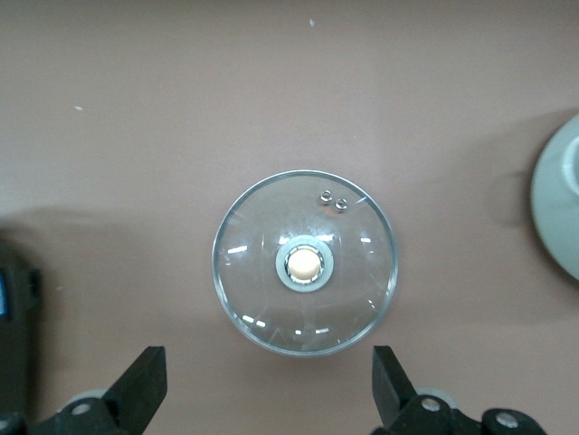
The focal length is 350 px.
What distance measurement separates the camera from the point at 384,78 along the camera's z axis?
466 mm

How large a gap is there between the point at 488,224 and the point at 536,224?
0.055 meters

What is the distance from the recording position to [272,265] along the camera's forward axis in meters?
0.461

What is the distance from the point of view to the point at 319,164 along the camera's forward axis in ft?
1.518

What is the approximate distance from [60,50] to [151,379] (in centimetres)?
53.0

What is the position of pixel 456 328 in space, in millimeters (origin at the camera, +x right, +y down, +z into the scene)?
(210, 137, 446)

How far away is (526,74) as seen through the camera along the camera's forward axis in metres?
0.461

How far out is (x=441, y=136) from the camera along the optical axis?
46.0 centimetres

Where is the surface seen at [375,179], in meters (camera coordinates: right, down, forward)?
(0.109, -0.054, 0.459)

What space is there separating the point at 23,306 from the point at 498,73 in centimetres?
66.8

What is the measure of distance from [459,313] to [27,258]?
57.4 centimetres

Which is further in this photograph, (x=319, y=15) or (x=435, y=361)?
(x=319, y=15)

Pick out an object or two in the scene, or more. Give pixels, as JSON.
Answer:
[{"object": "glass lid", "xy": [306, 262]}]

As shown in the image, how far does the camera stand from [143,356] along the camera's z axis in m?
0.138

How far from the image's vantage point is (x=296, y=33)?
1.552ft

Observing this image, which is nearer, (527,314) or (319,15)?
(527,314)

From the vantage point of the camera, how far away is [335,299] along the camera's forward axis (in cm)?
45.3
